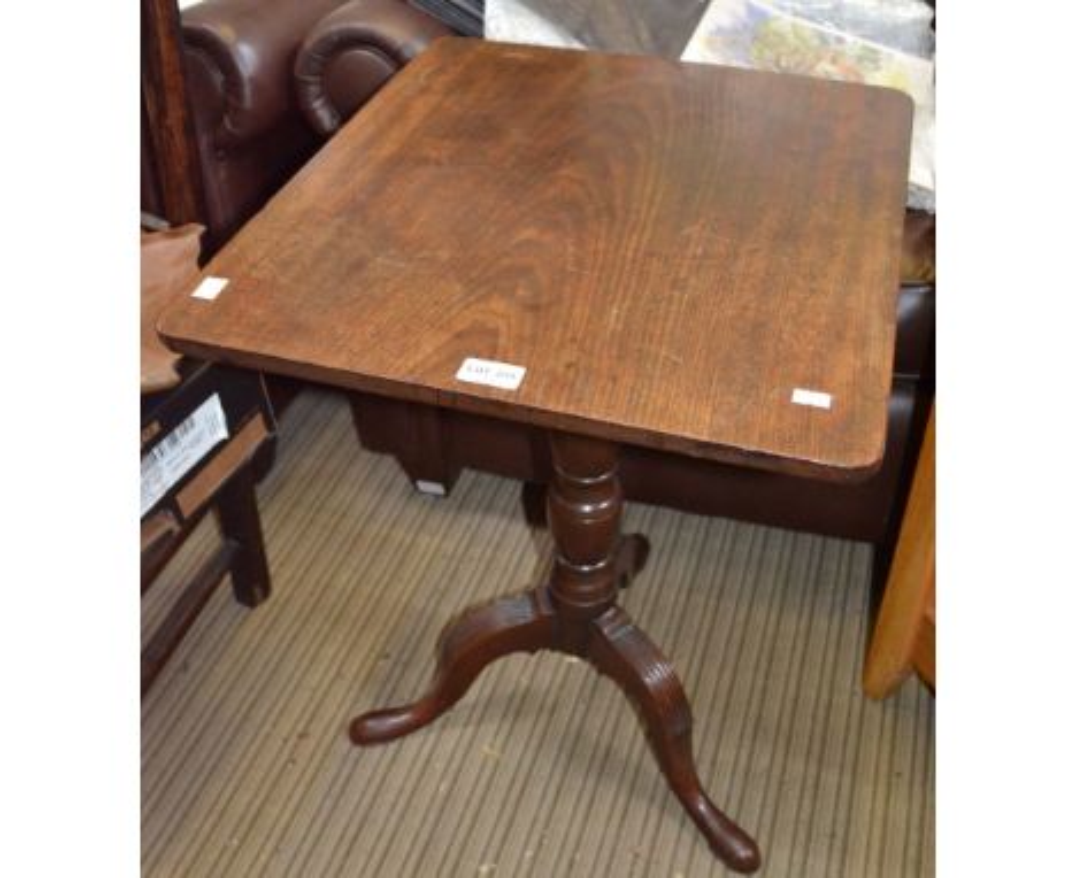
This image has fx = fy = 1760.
<question>Tell me how wide the wooden chair leg @ (244, 538) is. Reply in plain English.</question>
<answer>0.04 meters, roughly.</answer>
<question>The length of the small white sticker on table edge @ (490, 373) is what? Reply in plain English.</question>
<answer>Around 0.05 meters, longest side.</answer>
<question>Is it the square wooden tabletop or the wooden chair leg @ (244, 538) that's farther from the camera? Reply in plain English.</question>
<answer>That would be the wooden chair leg.</answer>
